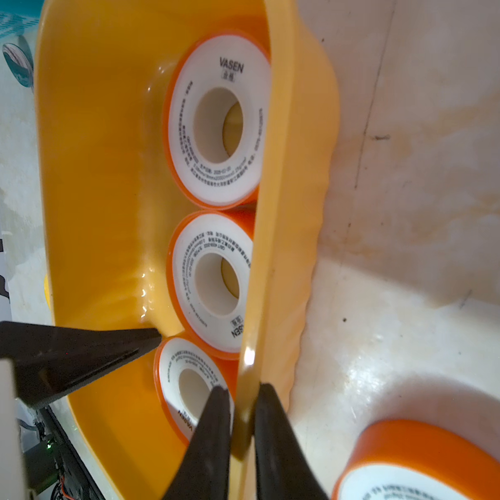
How far forward, along the gripper's axis, is the orange-and-white roll located at 208,269 from the tips of the jaws in cm?
=> approximately 7.1 centimetres
How much higher or lower than the tool line is the orange-and-white roll located at 208,269, as seen by the wrist camera in cm?
=> 0.5 centimetres up
left or right to line up w/ the orange-and-white roll located at 208,269?
=> left
